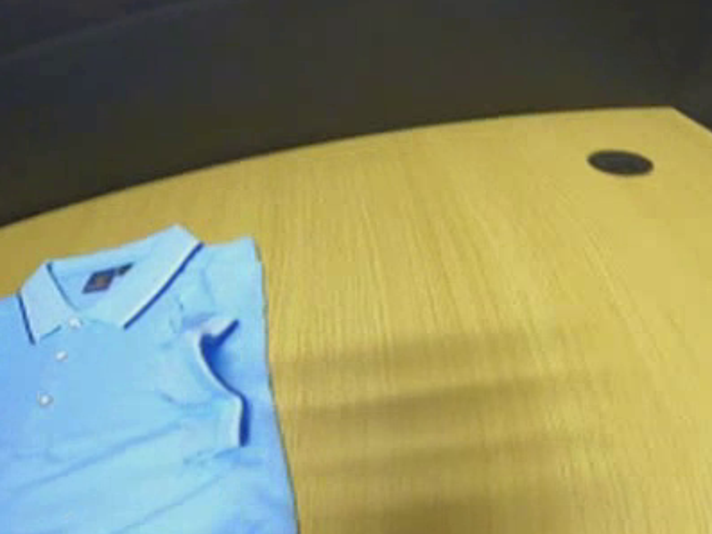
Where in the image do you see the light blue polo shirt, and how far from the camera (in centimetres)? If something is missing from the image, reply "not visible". (86, 475), 26.5 cm
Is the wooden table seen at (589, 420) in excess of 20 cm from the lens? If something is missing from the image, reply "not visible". Yes
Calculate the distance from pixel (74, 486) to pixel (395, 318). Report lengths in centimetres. Around 22.7 cm
